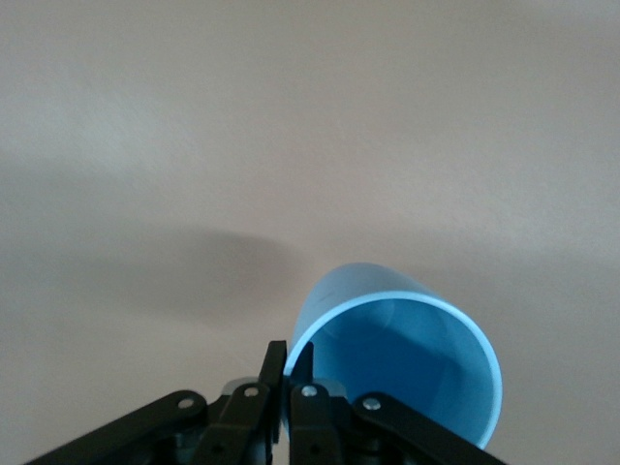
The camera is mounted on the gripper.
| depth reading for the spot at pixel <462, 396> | 15.3 cm |
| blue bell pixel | Not visible |
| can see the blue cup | True |
